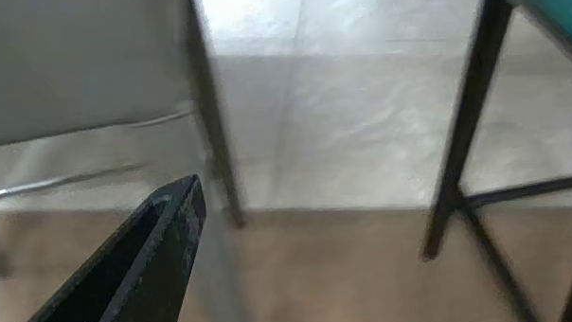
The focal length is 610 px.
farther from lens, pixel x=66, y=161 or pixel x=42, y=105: pixel x=66, y=161
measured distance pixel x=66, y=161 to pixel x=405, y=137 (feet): 2.2
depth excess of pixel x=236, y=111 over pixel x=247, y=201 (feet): 0.7
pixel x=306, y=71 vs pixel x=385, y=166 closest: pixel x=385, y=166
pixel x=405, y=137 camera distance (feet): 4.0
